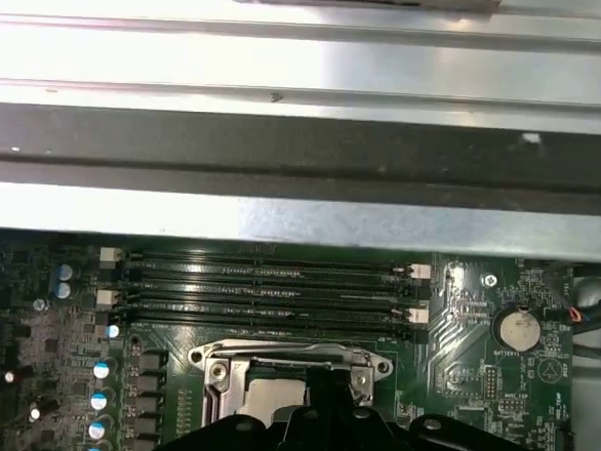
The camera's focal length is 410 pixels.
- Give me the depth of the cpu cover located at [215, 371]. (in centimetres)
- The estimated depth of the cpu cover located at [215, 371] from the camera is 19.9 centimetres.
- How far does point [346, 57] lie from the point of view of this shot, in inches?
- In this image, the depth of point [346, 57] is roughly 9.5 inches.
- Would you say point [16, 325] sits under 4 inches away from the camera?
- No.
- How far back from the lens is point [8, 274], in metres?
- Seen from the camera, point [8, 274] lies at a depth of 0.207 metres.
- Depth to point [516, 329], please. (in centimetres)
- The depth of point [516, 329] is 19.8 centimetres.
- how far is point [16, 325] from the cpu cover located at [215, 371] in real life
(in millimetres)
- As the crow flies, the cpu cover located at [215, 371] to point [16, 325] is 106 millimetres.
